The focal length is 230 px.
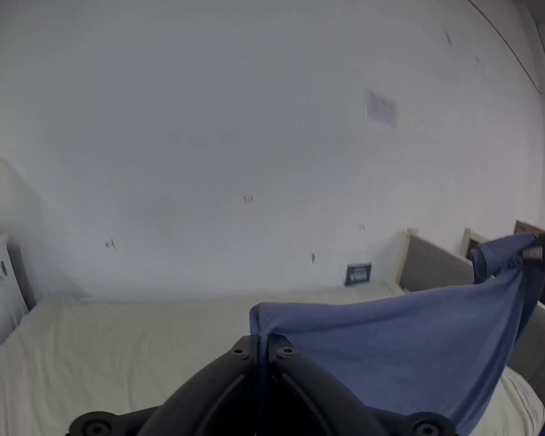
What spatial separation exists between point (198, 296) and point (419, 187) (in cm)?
139.9

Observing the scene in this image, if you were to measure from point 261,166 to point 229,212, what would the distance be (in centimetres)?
24.4

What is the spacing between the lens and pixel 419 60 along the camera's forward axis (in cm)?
103.0

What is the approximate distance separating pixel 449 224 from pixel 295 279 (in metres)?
1.259

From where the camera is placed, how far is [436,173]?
4.098 ft

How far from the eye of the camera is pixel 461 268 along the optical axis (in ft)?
2.741

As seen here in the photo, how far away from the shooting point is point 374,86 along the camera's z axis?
39.83 inches

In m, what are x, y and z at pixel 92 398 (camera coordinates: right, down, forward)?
(-0.499, 0.498, 0.369)

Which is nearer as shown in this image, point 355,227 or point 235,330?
point 235,330

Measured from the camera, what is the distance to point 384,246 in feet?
4.136

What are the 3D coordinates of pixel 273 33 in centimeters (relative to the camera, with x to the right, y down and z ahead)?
(1.7, -83.2, 83.1)

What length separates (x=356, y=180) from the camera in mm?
1114

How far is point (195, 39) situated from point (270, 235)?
94.9cm

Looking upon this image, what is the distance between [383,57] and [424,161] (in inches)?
25.80

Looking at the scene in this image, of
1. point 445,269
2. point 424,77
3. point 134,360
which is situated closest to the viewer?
point 134,360

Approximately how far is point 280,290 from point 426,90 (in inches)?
58.51

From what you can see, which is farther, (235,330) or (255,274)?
(255,274)

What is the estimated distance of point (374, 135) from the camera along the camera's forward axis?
1.079 metres

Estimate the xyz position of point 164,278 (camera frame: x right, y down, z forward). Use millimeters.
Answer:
(-506, 278, 975)

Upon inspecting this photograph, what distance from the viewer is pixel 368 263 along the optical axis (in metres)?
1.256

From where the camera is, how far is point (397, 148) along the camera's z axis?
3.712 ft

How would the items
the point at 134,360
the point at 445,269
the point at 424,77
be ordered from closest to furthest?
1. the point at 134,360
2. the point at 445,269
3. the point at 424,77
